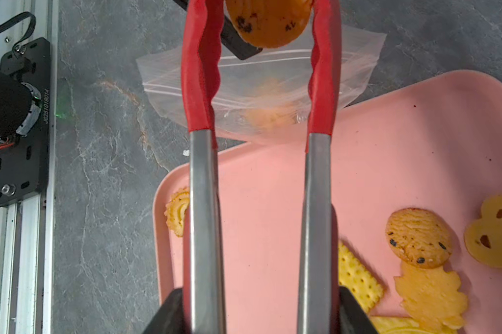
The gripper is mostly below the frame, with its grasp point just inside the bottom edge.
Query: How far does the arm still need to advance before the fingertips are even with the pink tray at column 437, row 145?
Result: 16.8 centimetres.
Query: How far left/right must the TCP travel to sit in line with the pink tray?
Result: Right by 13.8 centimetres.
